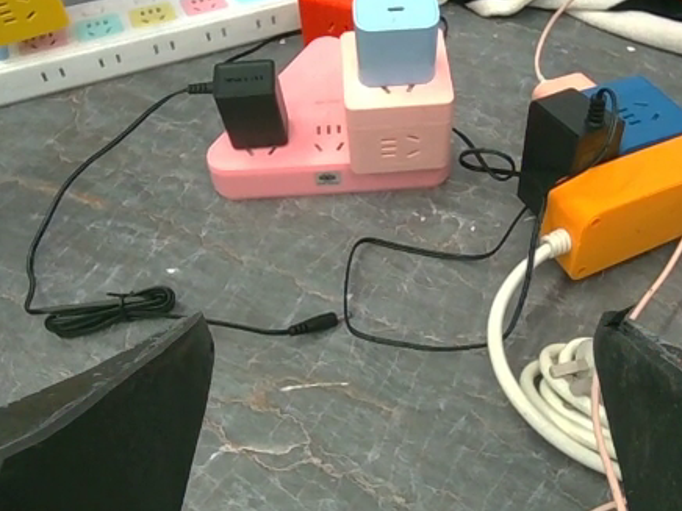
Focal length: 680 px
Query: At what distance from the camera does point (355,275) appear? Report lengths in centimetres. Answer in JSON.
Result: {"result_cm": 38.8}
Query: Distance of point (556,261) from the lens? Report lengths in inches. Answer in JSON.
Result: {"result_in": 15.0}
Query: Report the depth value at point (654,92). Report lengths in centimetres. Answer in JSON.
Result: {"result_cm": 38.8}
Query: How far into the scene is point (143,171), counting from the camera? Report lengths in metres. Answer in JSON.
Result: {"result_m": 0.468}
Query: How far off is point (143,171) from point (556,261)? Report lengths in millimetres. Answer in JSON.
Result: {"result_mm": 277}
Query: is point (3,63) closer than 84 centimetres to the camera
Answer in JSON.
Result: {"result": true}
